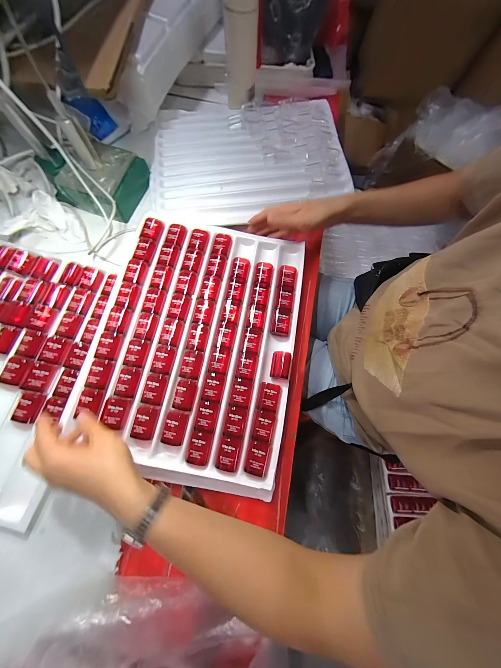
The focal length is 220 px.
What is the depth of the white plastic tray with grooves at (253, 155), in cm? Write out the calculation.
Opposite edges: (152, 177), (345, 158)
Real size ≈ 40.2 cm
Apparent size = sqrt((345 - 152)^2 + (177 - 158)^2) = 194 px
Distance from the camera = focal length * real size / apparent size = 220 * 40.2 / 194 = 45.6 cm
